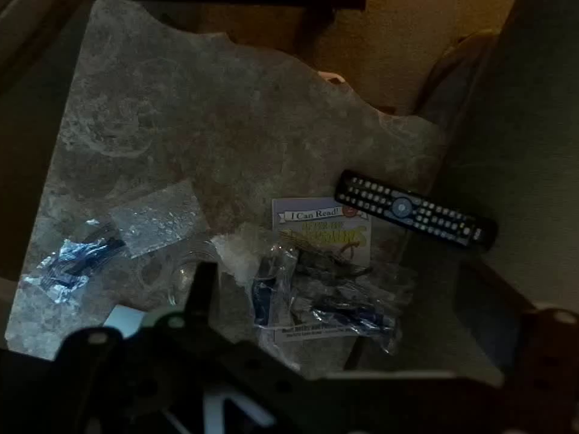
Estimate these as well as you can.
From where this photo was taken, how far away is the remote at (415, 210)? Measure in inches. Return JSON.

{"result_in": 23.5}

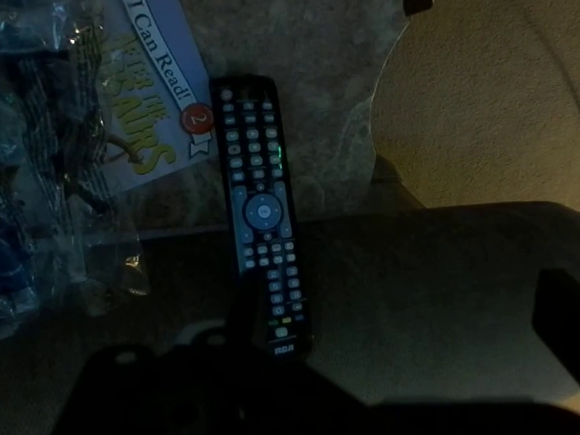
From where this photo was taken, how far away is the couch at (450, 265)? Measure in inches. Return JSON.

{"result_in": 17.6}

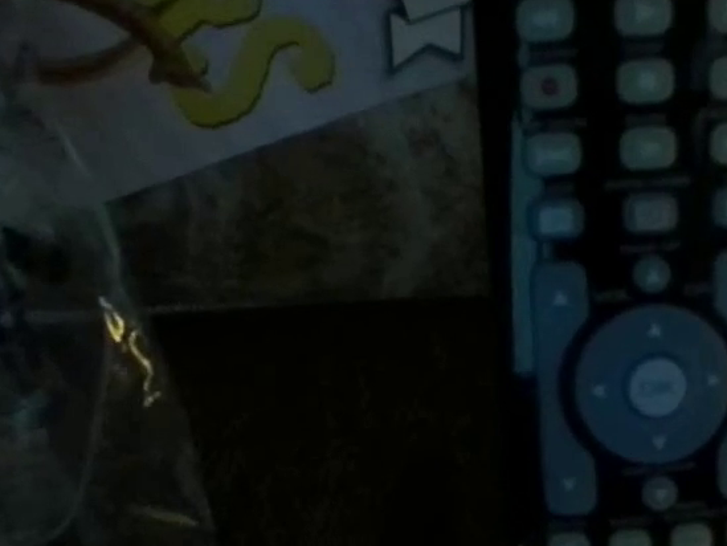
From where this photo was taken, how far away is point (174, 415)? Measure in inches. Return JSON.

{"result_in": 7.8}

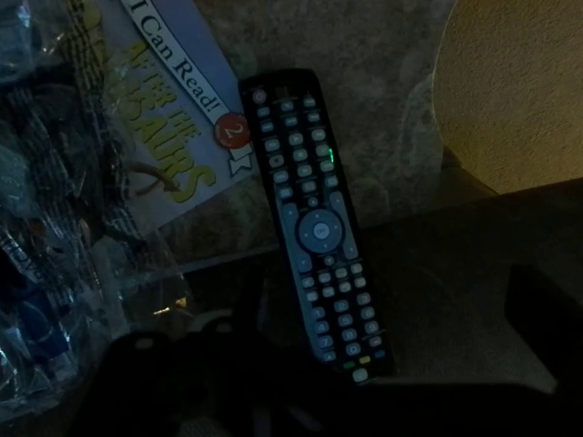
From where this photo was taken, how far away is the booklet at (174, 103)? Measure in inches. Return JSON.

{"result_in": 11.1}

